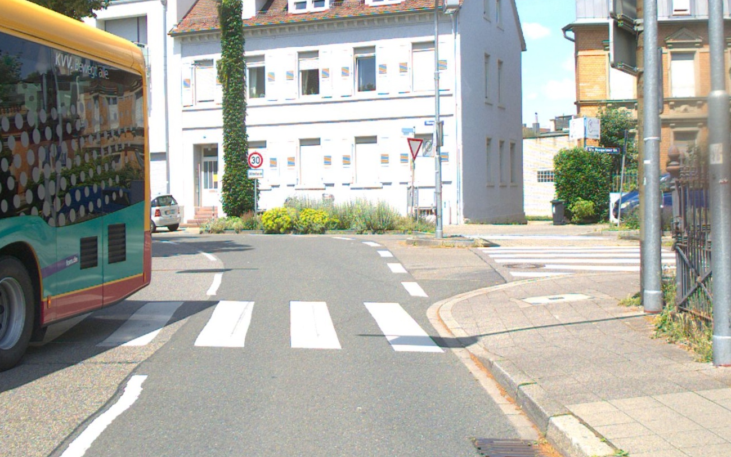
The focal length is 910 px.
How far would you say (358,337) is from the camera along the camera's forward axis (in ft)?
31.8

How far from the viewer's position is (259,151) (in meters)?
33.7

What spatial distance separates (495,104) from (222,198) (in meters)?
13.2

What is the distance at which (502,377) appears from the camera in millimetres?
7926

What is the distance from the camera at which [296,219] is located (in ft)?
104

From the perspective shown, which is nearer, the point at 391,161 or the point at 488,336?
the point at 488,336

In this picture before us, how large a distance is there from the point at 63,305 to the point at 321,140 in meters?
30.8

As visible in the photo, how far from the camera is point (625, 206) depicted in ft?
93.3

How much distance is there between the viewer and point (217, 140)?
4052 cm

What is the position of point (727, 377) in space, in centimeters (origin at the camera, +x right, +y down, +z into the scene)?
(257, 101, 661)

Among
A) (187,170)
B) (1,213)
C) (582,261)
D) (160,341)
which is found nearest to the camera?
(1,213)

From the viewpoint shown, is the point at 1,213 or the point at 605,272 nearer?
the point at 1,213

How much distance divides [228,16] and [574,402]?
2993cm

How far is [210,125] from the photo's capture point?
40.6 metres

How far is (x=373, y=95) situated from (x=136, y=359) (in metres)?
30.5

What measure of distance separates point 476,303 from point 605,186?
24.5 meters

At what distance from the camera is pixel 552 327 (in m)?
9.75

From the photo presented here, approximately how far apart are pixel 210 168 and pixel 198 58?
15.8 feet

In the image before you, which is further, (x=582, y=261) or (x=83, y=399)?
(x=582, y=261)

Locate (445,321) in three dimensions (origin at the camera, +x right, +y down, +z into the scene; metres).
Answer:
(0.96, 1.06, 11.03)

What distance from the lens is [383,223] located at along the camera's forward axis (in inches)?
1196

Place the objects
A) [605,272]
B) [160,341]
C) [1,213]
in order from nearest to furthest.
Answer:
[1,213] → [160,341] → [605,272]

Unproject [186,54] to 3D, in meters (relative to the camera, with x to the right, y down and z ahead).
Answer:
(-8.15, -7.53, 40.80)
